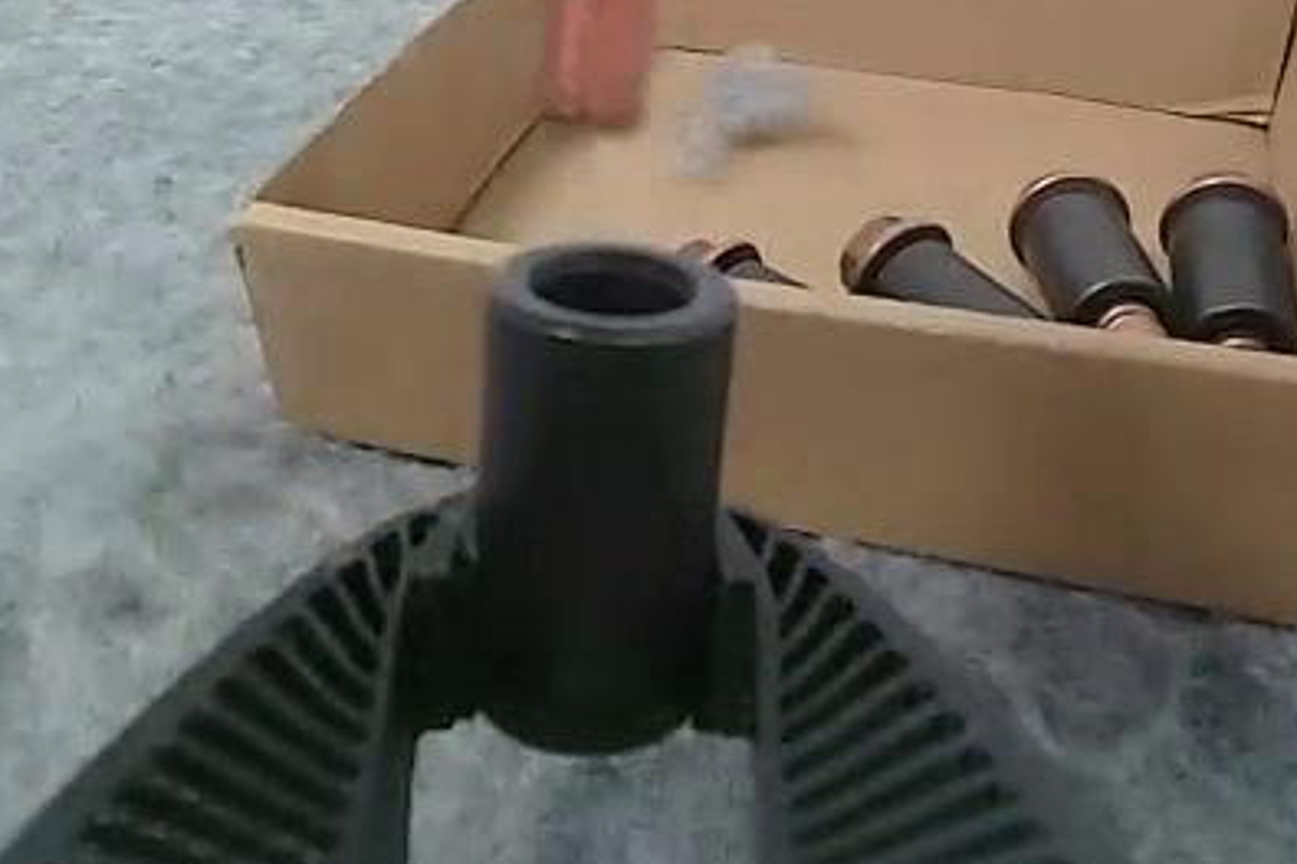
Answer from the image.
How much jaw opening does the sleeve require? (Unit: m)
0.018
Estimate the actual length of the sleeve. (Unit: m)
0.039
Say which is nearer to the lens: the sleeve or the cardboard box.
sleeve
